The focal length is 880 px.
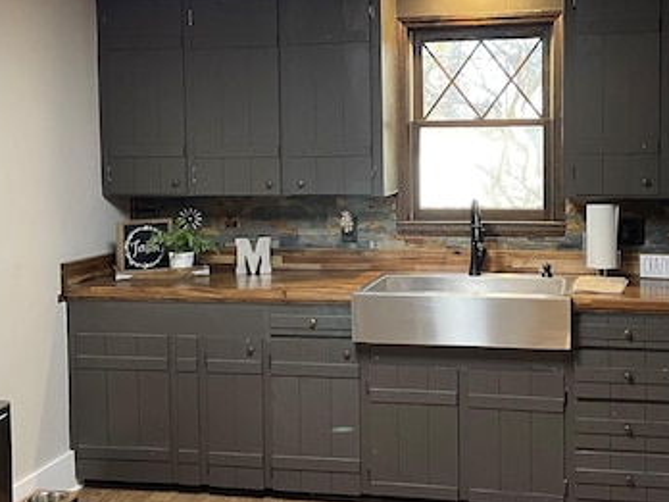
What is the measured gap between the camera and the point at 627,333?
3.32m

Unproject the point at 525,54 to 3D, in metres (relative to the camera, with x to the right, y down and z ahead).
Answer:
(0.90, -0.92, 4.01)

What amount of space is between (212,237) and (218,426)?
1024mm

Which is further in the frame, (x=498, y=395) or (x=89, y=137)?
(x=89, y=137)

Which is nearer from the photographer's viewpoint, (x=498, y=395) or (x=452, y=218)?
(x=498, y=395)

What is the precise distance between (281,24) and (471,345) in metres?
1.67

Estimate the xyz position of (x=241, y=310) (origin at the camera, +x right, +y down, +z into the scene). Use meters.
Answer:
(-0.39, 0.25, 3.76)

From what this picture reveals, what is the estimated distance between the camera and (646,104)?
140 inches

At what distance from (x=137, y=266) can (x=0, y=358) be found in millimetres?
821

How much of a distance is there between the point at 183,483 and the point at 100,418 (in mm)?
461

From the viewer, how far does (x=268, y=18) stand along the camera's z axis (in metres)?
3.95

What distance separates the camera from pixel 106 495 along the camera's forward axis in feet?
13.0

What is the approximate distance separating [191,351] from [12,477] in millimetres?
823

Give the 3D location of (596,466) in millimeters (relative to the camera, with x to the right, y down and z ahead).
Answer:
(1031, 844, 3433)

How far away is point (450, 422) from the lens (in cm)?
357

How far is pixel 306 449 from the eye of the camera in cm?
375

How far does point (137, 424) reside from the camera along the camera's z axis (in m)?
3.93

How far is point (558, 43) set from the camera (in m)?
3.91

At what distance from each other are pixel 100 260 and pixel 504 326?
1.94 meters

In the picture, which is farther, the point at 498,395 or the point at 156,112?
the point at 156,112

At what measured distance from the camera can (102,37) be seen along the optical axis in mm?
4141
